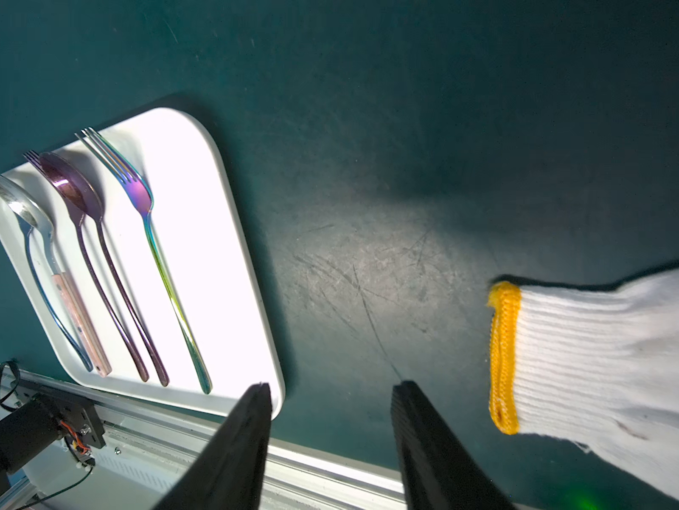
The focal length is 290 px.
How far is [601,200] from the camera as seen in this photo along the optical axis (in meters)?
0.125

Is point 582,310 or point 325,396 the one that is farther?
point 325,396

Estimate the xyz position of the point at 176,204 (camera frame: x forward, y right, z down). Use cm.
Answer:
(19.6, -11.7, -3.4)

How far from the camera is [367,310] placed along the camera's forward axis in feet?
0.578

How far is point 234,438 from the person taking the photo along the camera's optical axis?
0.229ft

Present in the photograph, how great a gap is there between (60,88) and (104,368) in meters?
0.252

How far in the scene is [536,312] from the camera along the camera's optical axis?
14.0cm

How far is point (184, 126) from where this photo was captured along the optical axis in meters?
0.168

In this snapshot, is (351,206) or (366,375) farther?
(366,375)

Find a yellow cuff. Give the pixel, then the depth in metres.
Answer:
[504, 361], 0.149 metres

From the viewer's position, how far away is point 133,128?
18.3cm

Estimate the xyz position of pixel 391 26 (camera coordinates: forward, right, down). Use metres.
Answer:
(0.127, 0.023, -0.095)

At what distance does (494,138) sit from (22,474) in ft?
3.073

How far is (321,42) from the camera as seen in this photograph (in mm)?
137

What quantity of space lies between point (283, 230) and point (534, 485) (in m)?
0.205

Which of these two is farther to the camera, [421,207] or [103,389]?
[103,389]

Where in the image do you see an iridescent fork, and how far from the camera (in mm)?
[148,221], 209 mm

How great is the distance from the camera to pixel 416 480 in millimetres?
82

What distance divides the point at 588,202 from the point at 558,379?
79mm
